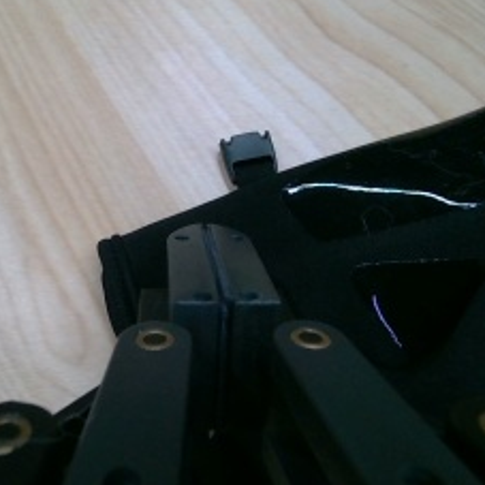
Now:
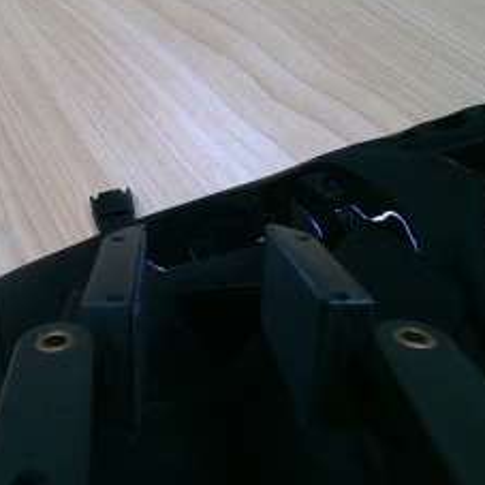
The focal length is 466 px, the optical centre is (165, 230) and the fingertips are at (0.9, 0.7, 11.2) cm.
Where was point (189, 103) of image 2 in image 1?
[224, 37]
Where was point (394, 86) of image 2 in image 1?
[474, 29]
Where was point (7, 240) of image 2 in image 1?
[4, 197]
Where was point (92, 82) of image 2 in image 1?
[108, 5]
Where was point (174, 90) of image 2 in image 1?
[206, 20]
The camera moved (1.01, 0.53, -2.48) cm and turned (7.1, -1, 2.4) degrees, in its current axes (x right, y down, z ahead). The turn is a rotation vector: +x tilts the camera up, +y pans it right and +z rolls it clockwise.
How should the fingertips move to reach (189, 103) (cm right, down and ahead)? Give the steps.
In image 1: (224, 37)
Lens distortion: small
Corrected for the turn = (224, 37) rotated by (-7.1, 1, -2.4) degrees = (223, 99)
Shift in x = 223 - 189 = 34 px
Pixels from centre = 223 - 165 = 58 px
Depth = (focal length × move right - pixels from centre × move ahead) / shift = (466 × 1.01 - 58 × (-2.48)) / 34 = (470.66 - (-143.84)) / 34 = 614.5 / 34 = 18.1 cm
Right of the camera = (x - centre x) × depth / focal length = (189 - 165) × 18.1 / 466 = 0.9 cm
Down from the camera = (y - centre y) × depth / focal length = (103 - 230) × 18.1 / 466 = -4.9 cm
From the fingertips = (right, down, depth) - fingertips = (0.9, -4.9, 18.1) - (0.9, 0.7, 11.2) = (0.0, -5.6, 6.9) cm
Between the fingers? no
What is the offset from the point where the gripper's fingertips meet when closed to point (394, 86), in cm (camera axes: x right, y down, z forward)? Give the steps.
In image 1: (474, 29)
Lens distortion: small
Corrected for the turn = (474, 29) rotated by (-7.1, 1, -2.4) degrees = (464, 80)
Shift in x = 464 - 394 = 70 px
Pixels from centre = 464 - 165 = 299 px
Depth = (focal length × move right - pixels from centre × move ahead) / shift = (466 × 1.01 - 299 × (-2.48)) / 70 = (470.66 - (-741.52)) / 70 = 1212.18 / 70 = 17.3 cm
Right of the camera = (x - centre x) × depth / focal length = (394 - 165) × 17.3 / 466 = 8.5 cm
Down from the camera = (y - centre y) × depth / focal length = (86 - 230) × 17.3 / 466 = -5.3 cm
From the fingertips = (right, down, depth) - fingertips = (8.5, -5.3, 17.3) - (0.9, 0.7, 11.2) = (7.6, -6.0, 6.1) cm
Between the fingers? no
